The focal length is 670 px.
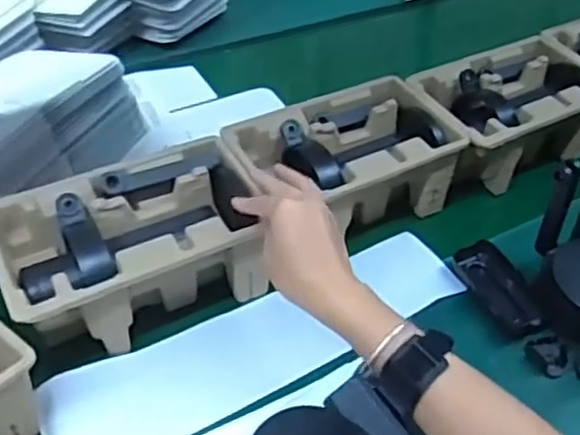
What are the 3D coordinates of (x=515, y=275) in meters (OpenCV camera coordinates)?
(0.229, 0.059, 0.658)

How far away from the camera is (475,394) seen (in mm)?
448

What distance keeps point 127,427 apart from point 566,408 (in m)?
0.381

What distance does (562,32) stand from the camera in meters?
0.885

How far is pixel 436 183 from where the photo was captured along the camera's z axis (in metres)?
0.727

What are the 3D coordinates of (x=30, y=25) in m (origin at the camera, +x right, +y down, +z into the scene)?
(-0.334, -0.250, 0.923)

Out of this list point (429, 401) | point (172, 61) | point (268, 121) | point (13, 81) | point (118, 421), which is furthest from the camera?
point (172, 61)

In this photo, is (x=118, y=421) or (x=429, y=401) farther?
(x=118, y=421)

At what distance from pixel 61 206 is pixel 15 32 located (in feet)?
1.274

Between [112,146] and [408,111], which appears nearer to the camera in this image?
[408,111]

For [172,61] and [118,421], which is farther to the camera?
[172,61]

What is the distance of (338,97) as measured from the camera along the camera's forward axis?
0.743 meters

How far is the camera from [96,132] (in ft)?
2.577

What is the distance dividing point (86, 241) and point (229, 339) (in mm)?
147

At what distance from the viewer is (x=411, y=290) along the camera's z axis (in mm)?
700

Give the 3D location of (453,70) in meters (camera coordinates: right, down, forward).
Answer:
(0.194, -0.174, 0.775)

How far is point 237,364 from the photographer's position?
23.26 inches

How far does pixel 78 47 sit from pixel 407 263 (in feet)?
1.843

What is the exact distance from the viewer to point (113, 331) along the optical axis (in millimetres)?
607

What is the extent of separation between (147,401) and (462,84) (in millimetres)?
484

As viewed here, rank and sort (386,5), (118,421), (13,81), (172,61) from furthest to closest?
(386,5) > (172,61) > (13,81) > (118,421)

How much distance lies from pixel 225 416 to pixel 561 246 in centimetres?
37.3

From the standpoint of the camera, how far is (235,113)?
0.899 m
